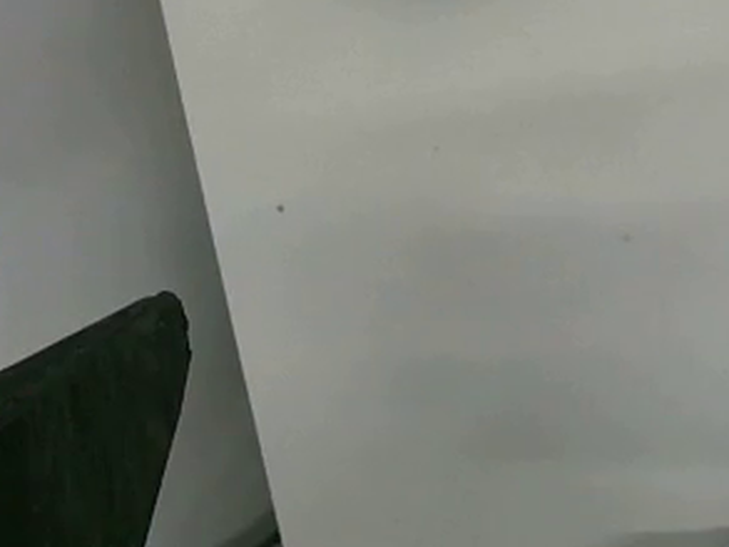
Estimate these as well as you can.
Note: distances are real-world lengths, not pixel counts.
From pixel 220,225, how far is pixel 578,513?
Approximately 176 mm.

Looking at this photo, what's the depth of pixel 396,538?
Approximately 387 mm.

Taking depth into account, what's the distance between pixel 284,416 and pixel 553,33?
Approximately 190 mm.

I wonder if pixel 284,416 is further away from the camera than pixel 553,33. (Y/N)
Y.

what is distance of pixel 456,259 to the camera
Approximately 341 mm.

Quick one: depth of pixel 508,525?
Approximately 358 mm.

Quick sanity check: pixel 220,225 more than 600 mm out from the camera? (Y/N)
N.

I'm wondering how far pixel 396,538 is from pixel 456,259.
Approximately 118 mm.

